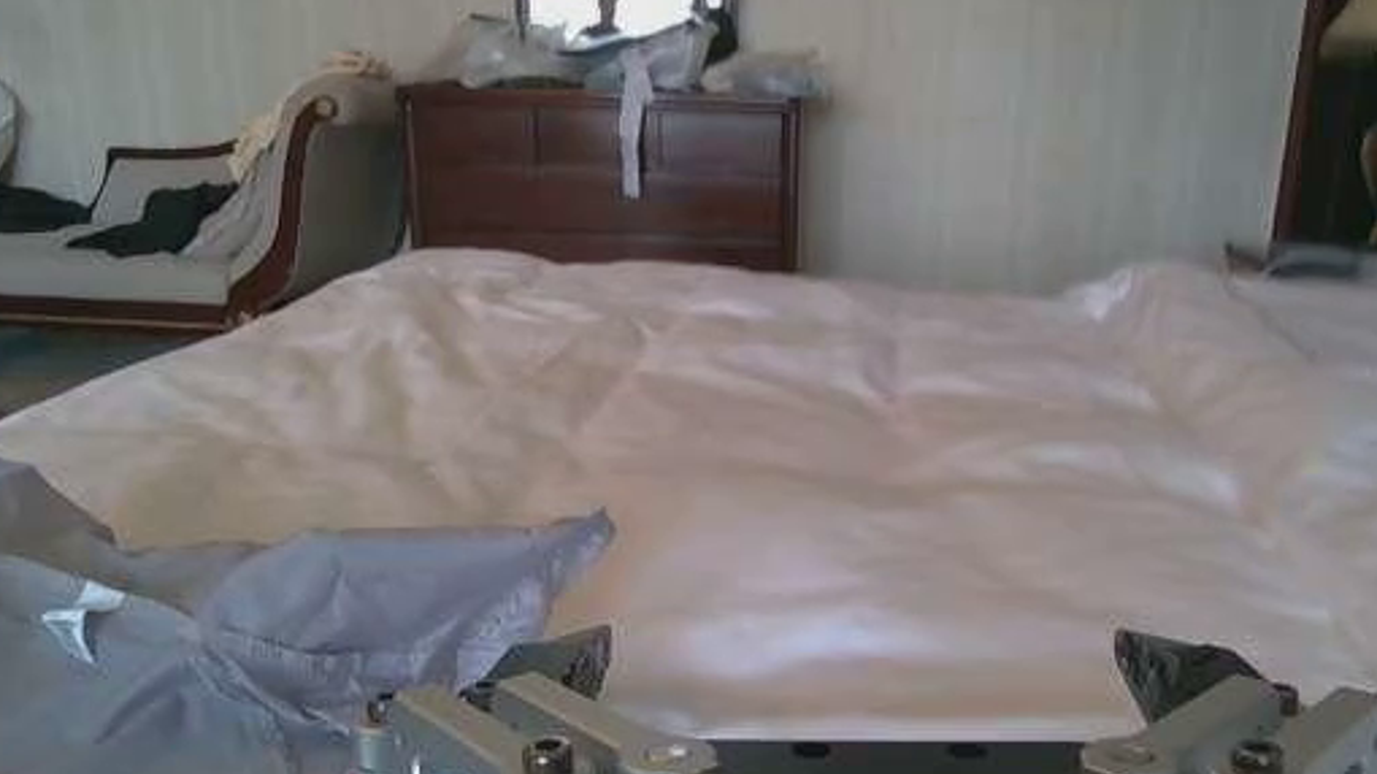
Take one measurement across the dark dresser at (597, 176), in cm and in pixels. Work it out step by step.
True span: about 114.8 cm
Endpoints: (409, 168), (795, 185)
Apparent span = sqrt((795 - 409)^2 + (185 - 168)^2) = 386 px
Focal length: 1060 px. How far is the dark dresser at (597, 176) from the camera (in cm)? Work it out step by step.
Depth = focal length * true span / apparent span = 1060 * 114.8 / 386 = 315.3 cm
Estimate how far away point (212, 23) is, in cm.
352.2
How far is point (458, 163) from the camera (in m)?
3.115
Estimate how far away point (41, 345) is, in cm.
352.3
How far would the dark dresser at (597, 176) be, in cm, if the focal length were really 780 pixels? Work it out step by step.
Depth = focal length * true span / apparent span = 780 * 114.8 / 386 = 232.0 cm
